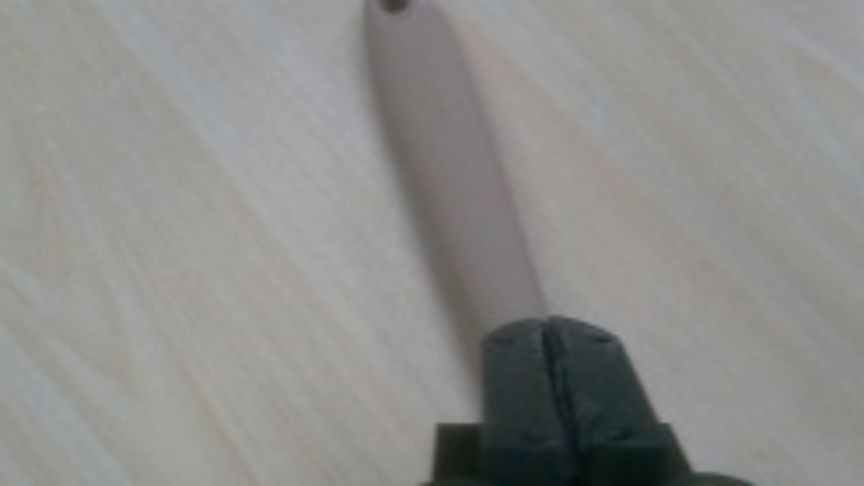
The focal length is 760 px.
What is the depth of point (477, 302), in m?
0.179
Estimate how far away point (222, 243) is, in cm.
18.9
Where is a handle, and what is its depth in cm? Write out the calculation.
Pixel: (449, 138)
Edges: (401, 178), (496, 144)
Size in the image = sqrt((496 - 401)^2 + (178 - 144)^2) = 101 px
True size ≈ 2.6 cm
Depth = focal length * true size / size in the image = 760 * 2.6 / 101 = 19.6 cm
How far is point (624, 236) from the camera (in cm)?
19.5
